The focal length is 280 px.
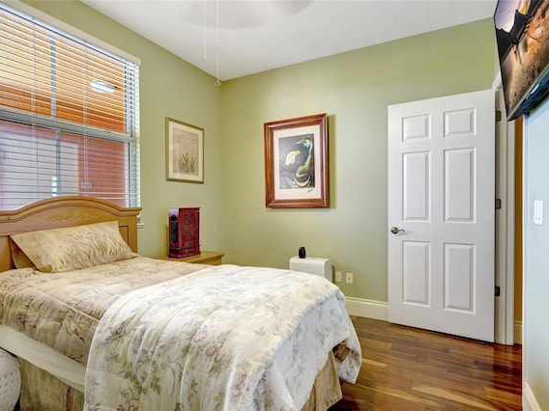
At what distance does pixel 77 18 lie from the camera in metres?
2.35

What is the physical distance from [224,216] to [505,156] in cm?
314

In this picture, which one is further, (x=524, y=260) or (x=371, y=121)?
(x=371, y=121)

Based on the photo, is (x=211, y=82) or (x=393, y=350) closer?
(x=393, y=350)

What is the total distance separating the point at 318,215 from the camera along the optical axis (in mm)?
3306

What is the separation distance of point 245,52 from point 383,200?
2.19 metres

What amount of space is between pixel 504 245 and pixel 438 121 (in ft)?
4.02

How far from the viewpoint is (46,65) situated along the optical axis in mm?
2184

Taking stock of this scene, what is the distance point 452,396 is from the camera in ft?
5.66

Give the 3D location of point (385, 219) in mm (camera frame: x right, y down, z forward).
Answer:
(1155, 145, 2928)

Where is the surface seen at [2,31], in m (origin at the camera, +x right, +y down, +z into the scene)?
(-1.83, -1.18, 1.98)

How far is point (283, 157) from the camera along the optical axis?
3.49 meters

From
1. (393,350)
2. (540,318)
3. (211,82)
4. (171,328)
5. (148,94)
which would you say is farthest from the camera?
(211,82)

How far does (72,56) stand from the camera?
2338 millimetres

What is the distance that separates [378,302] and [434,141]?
1.70 meters

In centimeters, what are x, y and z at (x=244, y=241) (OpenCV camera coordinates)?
(-40, 48, 381)

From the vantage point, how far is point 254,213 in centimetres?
372

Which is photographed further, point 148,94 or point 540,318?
point 148,94

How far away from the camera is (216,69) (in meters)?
3.57

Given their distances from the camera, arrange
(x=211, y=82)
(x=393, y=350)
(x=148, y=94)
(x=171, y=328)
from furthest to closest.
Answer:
(x=211, y=82) → (x=148, y=94) → (x=393, y=350) → (x=171, y=328)

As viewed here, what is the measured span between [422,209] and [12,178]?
3284 millimetres

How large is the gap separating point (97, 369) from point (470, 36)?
365 centimetres

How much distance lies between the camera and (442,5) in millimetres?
2349
